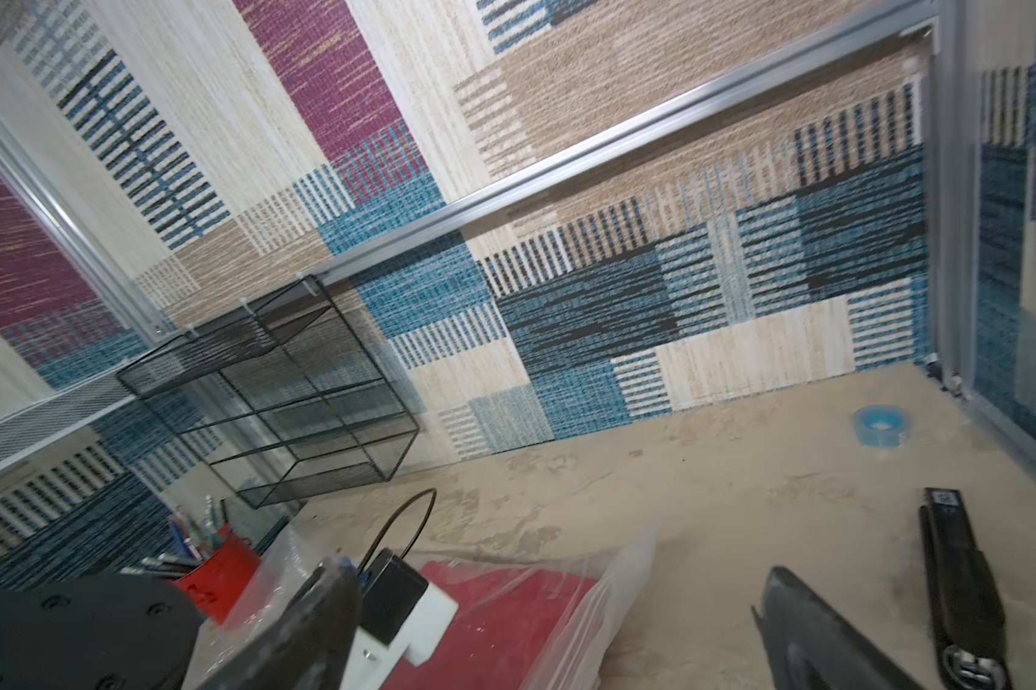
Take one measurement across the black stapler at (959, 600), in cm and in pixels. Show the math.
Real size ≈ 5.4 cm
Opposite edges: (928, 604), (1000, 596)
Apparent size = √((1000 − 928)² + (604 − 596)²) = 72 px
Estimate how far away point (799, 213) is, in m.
0.516
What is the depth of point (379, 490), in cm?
82.3
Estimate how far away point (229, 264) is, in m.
0.687
